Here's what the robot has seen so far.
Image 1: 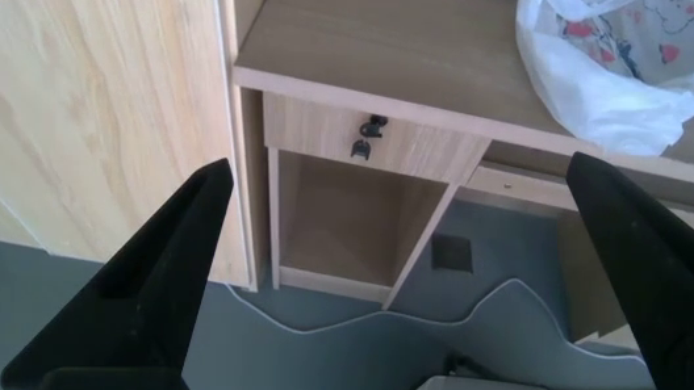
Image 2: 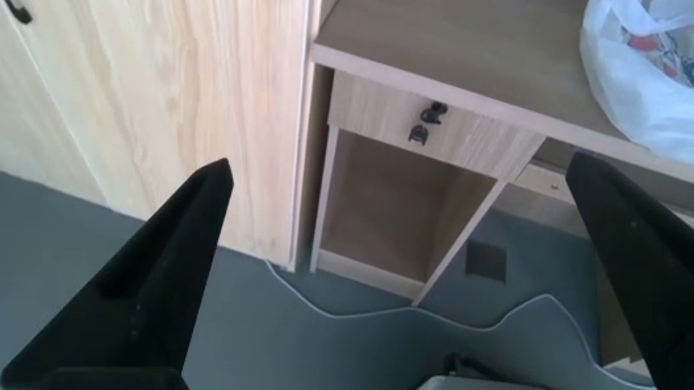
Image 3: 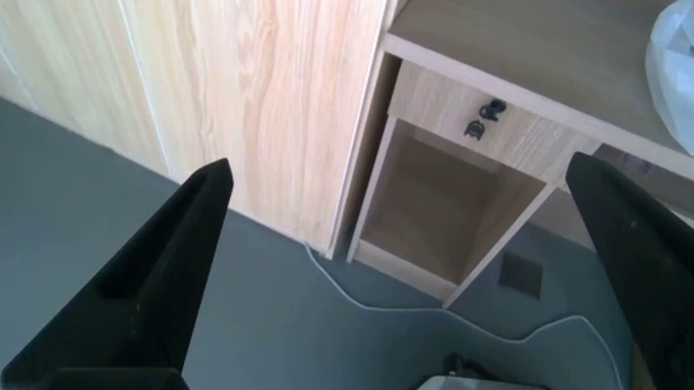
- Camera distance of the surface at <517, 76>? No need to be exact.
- 56cm
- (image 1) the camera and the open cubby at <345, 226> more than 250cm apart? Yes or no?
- no
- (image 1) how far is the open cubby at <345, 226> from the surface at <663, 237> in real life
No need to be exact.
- 98cm
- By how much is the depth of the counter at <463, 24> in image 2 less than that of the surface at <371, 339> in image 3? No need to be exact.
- 43cm
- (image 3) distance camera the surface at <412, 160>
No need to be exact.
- 122cm
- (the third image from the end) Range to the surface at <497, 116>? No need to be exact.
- 51cm
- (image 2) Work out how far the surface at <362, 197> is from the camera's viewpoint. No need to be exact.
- 112cm
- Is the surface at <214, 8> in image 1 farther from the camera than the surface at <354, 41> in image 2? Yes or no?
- no
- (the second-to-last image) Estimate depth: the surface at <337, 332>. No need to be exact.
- 104cm
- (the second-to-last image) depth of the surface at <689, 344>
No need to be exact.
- 8cm
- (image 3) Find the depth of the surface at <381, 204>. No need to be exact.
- 112cm
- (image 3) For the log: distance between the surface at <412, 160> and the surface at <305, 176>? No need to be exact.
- 44cm
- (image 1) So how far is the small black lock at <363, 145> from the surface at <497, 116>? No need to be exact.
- 17cm
